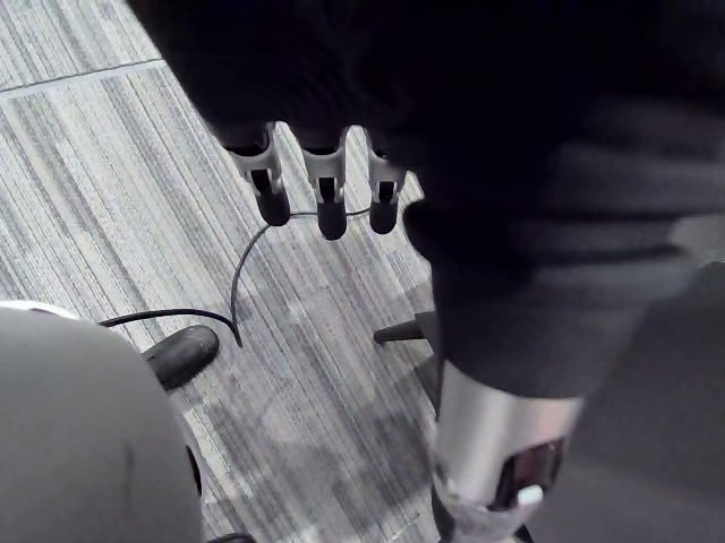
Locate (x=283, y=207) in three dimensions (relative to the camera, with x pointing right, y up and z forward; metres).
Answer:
(-0.047, 0.039, 0.179)

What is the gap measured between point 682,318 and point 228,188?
0.632 m

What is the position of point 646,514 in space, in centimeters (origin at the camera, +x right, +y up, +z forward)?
(23.6, -20.0, 29.4)

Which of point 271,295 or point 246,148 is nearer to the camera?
point 246,148

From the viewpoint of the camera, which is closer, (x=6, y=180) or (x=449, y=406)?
(x=449, y=406)

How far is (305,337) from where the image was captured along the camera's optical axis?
636 millimetres

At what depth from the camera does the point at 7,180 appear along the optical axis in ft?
1.599

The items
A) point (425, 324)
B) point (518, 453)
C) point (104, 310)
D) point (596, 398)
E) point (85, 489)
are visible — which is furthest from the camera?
point (104, 310)

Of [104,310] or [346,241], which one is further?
[346,241]

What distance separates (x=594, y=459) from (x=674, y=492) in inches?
2.40

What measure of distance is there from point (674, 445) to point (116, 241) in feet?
2.317

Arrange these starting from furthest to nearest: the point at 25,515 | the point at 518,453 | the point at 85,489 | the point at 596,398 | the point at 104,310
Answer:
the point at 104,310
the point at 596,398
the point at 85,489
the point at 25,515
the point at 518,453

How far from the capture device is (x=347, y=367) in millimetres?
661

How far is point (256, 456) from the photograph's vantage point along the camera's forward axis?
57.6 centimetres

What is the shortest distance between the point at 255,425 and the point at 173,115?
551mm

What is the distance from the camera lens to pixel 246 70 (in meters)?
0.065

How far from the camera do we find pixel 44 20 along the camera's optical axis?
528 mm

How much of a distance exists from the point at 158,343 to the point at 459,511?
1.908ft

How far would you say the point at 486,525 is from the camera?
0.067 meters

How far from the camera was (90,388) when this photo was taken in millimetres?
159

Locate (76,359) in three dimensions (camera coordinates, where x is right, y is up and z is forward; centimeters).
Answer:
(-14.1, -3.6, 16.2)

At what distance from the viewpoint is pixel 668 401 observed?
23.6cm

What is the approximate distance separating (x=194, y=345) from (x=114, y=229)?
221mm
